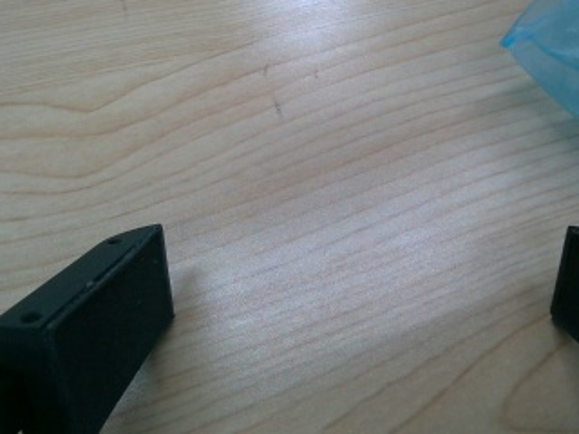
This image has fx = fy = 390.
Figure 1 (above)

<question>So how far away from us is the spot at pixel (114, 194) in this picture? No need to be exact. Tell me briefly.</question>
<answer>Maybe 0.15 metres.</answer>
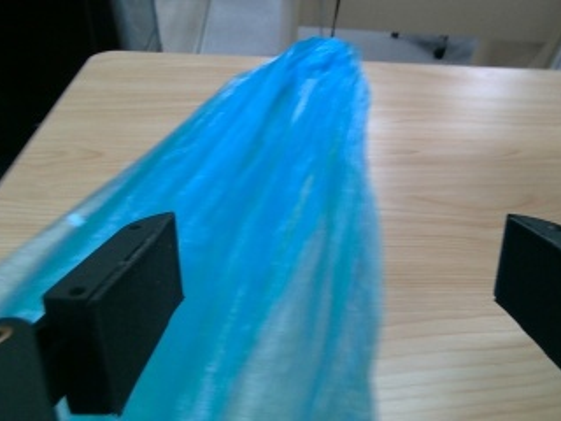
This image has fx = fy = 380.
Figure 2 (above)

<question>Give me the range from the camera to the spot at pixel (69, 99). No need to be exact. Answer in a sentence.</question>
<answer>The depth is 0.35 metres.</answer>
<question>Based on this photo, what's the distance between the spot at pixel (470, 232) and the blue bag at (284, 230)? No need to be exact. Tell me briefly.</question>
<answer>Looks like 0.13 metres.</answer>
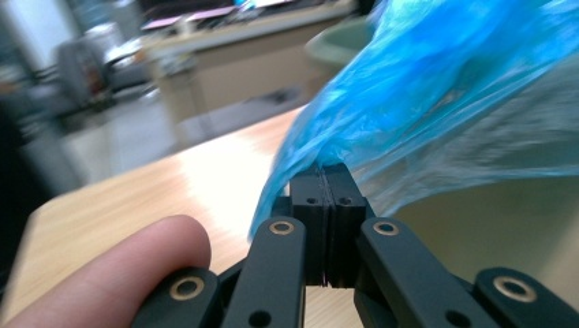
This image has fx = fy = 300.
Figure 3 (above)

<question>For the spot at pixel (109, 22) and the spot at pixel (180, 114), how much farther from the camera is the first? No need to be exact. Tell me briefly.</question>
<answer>Just about 2.48 metres.</answer>
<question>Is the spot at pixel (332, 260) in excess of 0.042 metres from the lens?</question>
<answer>Yes.</answer>
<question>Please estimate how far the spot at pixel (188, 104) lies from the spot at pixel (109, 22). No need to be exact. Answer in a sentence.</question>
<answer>That's roughly 3.59 metres.</answer>
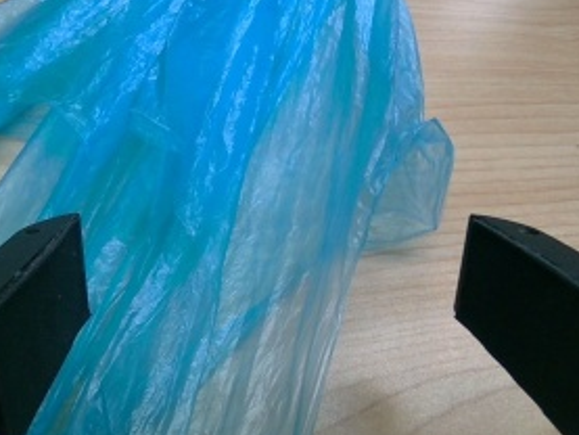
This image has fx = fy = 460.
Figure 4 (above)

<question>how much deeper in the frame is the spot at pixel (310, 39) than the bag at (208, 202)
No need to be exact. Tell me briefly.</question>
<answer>0.05 metres, approximately.</answer>
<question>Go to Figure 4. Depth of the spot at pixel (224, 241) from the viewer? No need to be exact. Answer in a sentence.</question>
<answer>The depth is 0.14 metres.</answer>
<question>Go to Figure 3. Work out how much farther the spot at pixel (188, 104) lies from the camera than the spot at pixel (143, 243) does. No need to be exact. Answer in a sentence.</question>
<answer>The spot at pixel (188, 104) sits 1.60 metres further back.</answer>
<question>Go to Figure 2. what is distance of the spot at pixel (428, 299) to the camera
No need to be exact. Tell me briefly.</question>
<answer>About 0.21 metres from the camera.</answer>
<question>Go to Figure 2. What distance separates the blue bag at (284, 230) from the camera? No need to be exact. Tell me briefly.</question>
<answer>0.24 metres, roughly.</answer>
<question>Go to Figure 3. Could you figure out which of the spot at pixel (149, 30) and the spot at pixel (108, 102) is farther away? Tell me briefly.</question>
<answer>Looks like the spot at pixel (108, 102).</answer>
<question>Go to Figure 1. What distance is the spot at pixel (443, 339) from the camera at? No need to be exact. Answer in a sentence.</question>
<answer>I'd say 0.13 metres.</answer>
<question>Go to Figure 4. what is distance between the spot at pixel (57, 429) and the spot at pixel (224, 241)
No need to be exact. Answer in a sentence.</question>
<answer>I'd say 0.07 metres.</answer>
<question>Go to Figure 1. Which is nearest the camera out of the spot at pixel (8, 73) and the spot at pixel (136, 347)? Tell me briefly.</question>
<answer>The spot at pixel (136, 347), I think.</answer>
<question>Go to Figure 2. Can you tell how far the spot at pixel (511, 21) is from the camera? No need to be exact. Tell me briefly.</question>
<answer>Close to 1.56 metres.</answer>
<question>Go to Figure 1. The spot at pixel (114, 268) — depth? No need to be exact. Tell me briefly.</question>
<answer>Around 0.08 metres.</answer>
